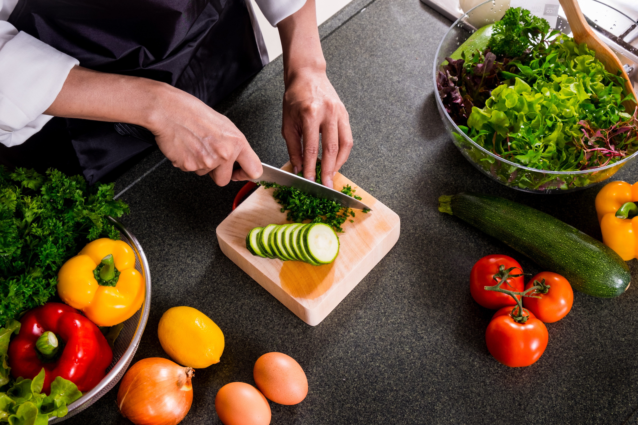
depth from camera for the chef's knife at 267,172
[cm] 55.6 cm
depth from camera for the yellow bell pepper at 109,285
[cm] 50.2 cm
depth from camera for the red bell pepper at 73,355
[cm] 46.6 cm
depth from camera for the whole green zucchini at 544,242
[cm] 54.8 cm
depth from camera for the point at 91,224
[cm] 52.2 cm
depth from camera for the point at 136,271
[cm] 51.7 cm
